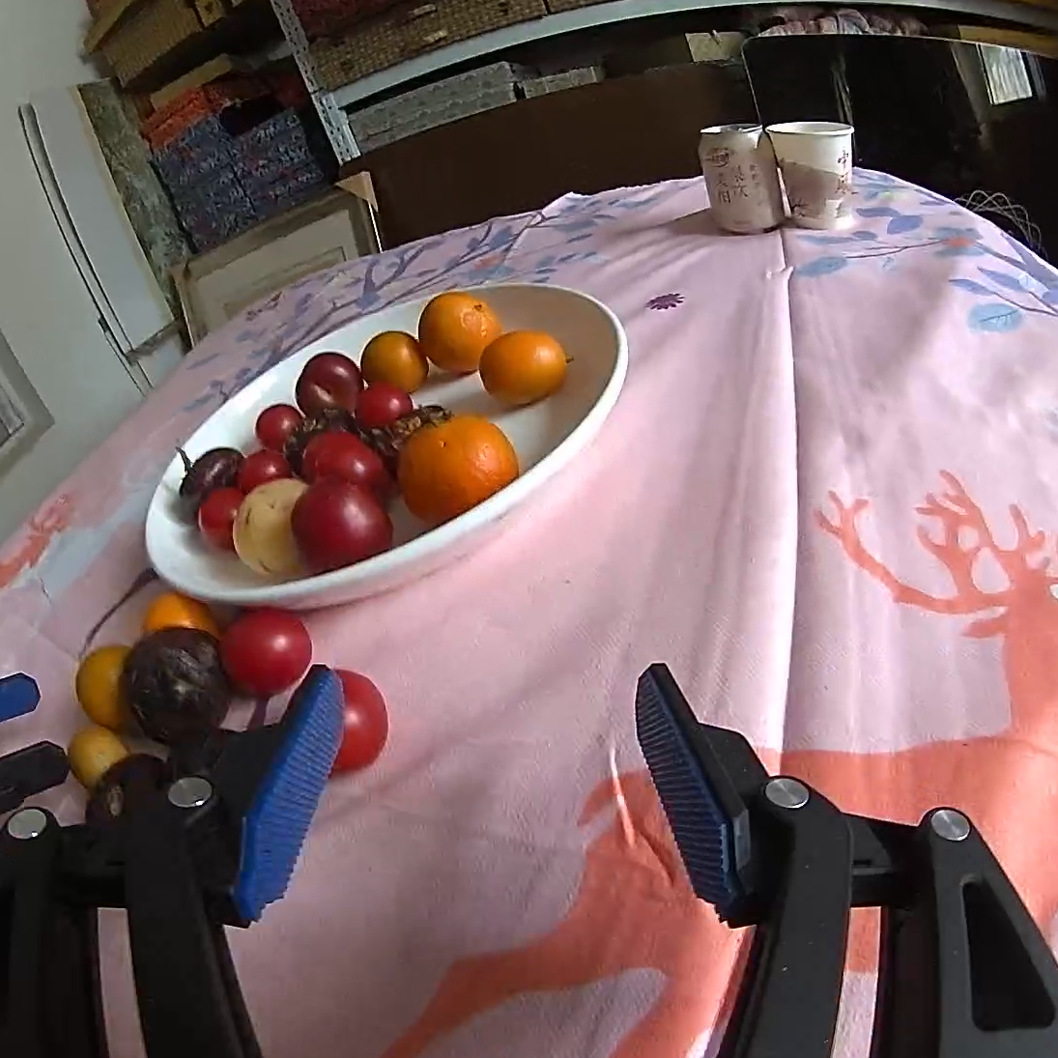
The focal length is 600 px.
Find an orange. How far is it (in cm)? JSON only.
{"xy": [458, 462], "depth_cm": 20.6}
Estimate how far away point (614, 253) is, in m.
0.451
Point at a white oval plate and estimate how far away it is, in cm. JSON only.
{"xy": [586, 344], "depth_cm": 28.1}
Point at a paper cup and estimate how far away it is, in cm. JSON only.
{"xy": [813, 152], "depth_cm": 33.8}
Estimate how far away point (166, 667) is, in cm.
17.9
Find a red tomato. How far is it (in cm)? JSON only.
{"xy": [367, 723], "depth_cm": 16.1}
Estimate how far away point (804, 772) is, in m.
0.121
